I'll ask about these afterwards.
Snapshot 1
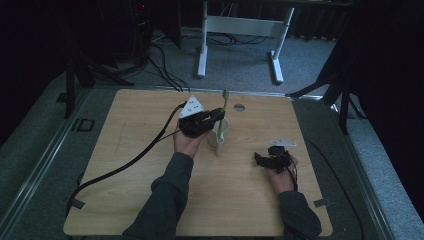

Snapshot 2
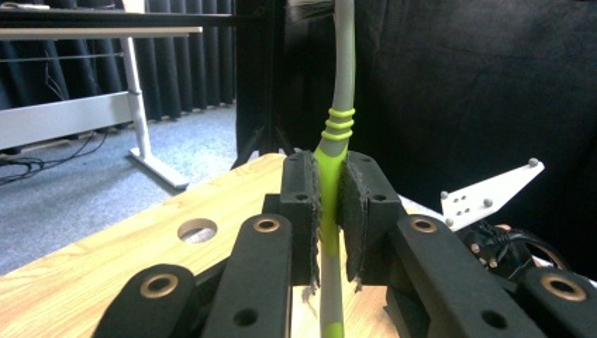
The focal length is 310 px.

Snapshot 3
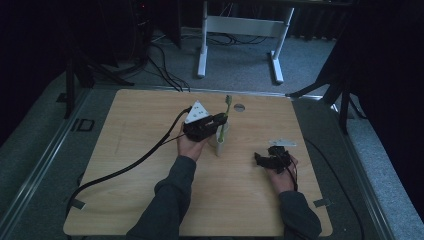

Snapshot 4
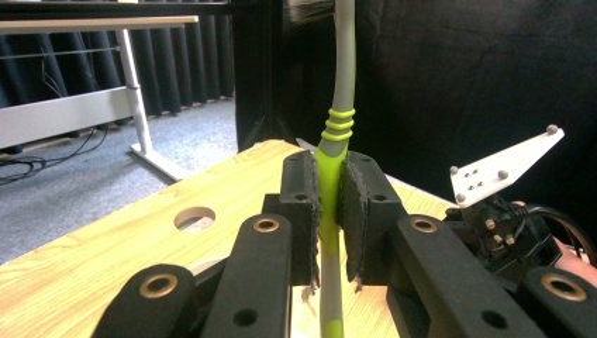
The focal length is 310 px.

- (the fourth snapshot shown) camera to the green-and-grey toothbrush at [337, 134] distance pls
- 9.9 cm
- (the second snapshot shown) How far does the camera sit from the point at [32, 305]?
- 28.6 cm
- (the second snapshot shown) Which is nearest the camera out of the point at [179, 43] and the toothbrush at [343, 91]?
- the toothbrush at [343, 91]
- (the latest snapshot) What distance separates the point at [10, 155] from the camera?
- 158.9 cm
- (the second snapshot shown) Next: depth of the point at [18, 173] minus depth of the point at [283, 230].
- 144.2 cm
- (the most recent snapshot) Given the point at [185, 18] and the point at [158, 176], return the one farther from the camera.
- the point at [158, 176]
